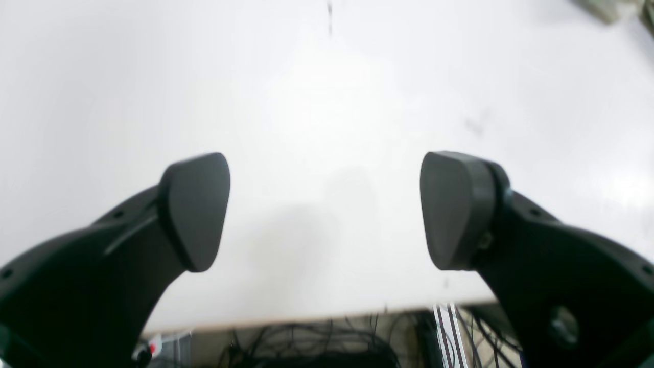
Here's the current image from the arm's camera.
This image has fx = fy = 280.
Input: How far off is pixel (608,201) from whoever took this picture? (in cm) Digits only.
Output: 15.2
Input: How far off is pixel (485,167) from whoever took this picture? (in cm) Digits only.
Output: 7.1
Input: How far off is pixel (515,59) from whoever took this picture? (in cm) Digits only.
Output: 17.1
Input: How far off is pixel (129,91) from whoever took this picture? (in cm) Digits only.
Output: 19.3
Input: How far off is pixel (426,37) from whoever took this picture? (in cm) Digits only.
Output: 17.9
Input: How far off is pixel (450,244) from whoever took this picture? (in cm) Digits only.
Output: 7.8
